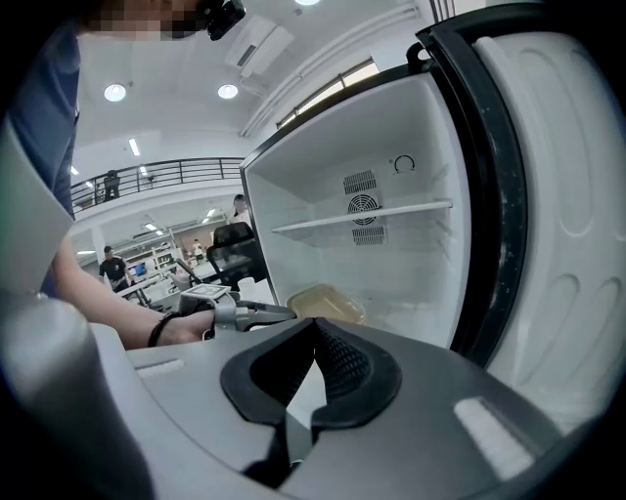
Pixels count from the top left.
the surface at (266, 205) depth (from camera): 35 cm
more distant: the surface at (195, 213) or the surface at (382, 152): the surface at (195, 213)
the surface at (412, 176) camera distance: 28 cm
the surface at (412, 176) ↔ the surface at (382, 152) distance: 9 cm
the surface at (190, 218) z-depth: 412 cm
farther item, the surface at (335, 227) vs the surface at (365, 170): the surface at (335, 227)
